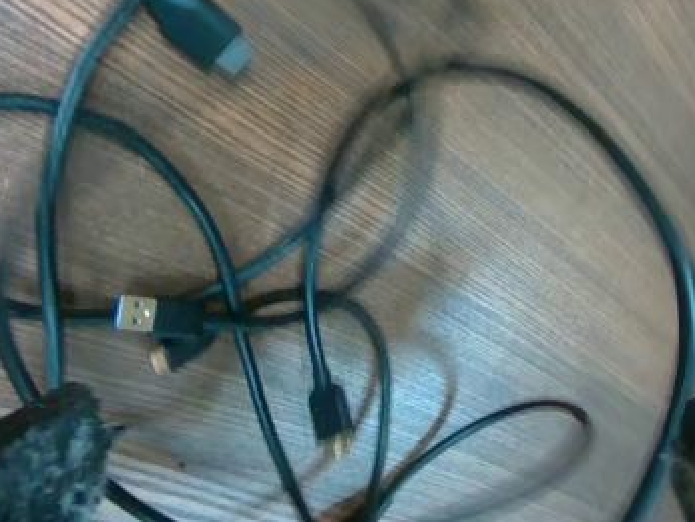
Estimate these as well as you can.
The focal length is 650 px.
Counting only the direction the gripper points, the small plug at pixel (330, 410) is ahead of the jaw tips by 16.0cm.
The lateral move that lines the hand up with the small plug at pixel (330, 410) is 3.1cm to the left.
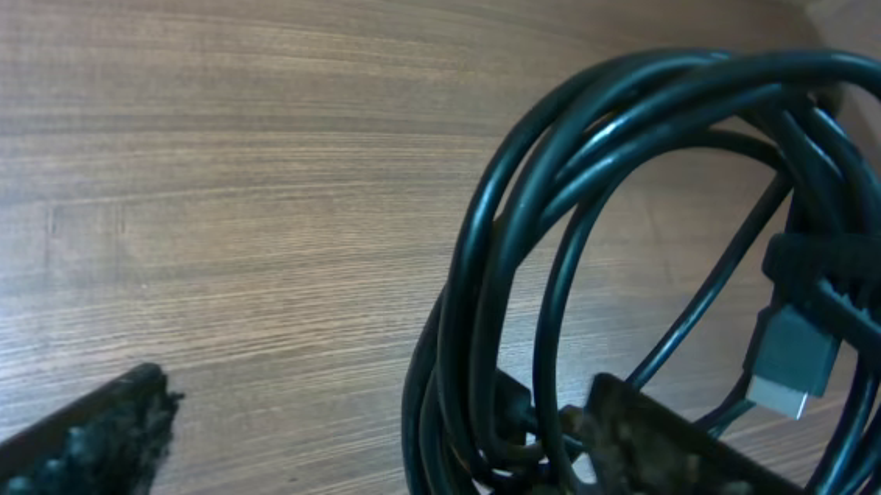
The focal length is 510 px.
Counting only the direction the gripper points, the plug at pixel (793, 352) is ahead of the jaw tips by 4.8cm.
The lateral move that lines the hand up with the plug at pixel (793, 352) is 12.6cm to the right.
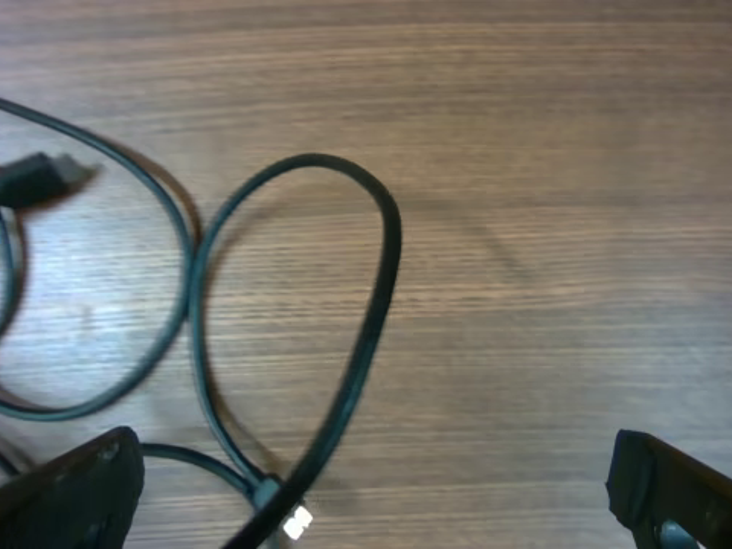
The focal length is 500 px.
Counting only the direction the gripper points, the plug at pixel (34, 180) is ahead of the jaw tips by 15.8cm.
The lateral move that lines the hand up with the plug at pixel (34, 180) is 16.8cm to the left.
